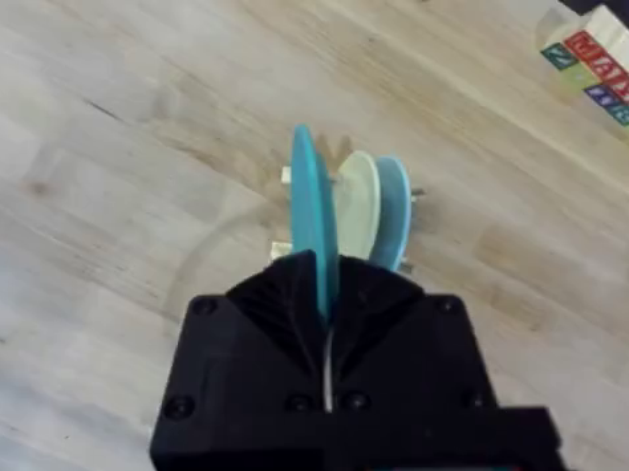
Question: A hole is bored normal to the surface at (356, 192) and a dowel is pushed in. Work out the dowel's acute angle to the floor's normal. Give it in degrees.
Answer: 84°.

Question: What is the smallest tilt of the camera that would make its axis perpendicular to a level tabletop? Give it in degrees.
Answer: 9°.

